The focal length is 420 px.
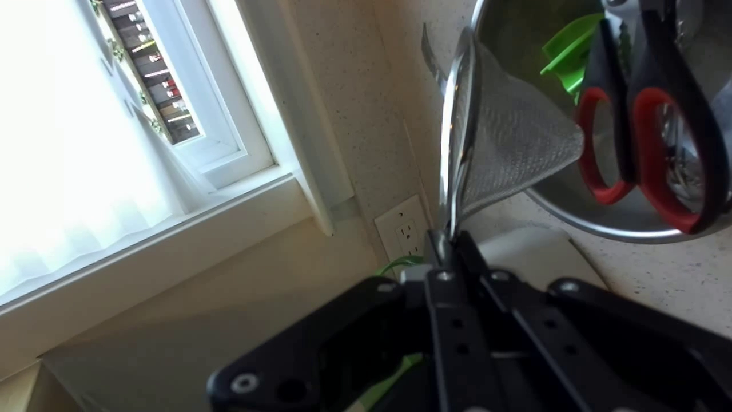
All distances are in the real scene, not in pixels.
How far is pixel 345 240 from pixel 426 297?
0.475 meters

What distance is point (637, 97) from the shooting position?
0.685ft

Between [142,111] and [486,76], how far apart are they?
42.4cm

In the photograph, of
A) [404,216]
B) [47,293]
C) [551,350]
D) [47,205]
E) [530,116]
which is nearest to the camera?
[551,350]

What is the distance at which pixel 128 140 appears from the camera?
474 millimetres

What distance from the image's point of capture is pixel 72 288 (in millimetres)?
437

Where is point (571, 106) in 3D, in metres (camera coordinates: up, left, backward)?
(0.074, -0.147, -0.305)

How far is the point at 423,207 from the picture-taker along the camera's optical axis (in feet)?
2.042

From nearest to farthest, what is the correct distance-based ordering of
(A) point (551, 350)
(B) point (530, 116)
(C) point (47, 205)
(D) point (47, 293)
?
(A) point (551, 350) < (B) point (530, 116) < (D) point (47, 293) < (C) point (47, 205)

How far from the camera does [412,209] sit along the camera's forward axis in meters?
0.614

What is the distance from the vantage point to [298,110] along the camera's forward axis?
1.616 feet

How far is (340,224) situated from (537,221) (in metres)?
0.258

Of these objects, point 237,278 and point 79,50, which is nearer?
point 79,50

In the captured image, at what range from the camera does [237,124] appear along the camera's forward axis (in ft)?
1.836

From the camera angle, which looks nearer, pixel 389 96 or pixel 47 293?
pixel 47 293

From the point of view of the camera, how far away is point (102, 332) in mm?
463

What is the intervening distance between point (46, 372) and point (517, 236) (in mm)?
503

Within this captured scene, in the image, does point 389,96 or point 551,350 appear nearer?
point 551,350

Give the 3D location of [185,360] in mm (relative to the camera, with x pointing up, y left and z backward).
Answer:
(-187, 226, -515)

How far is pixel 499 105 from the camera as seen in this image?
159mm

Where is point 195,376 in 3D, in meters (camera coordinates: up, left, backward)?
(-0.211, 0.217, -0.526)

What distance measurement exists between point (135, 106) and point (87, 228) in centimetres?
15.1

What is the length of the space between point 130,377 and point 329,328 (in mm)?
501
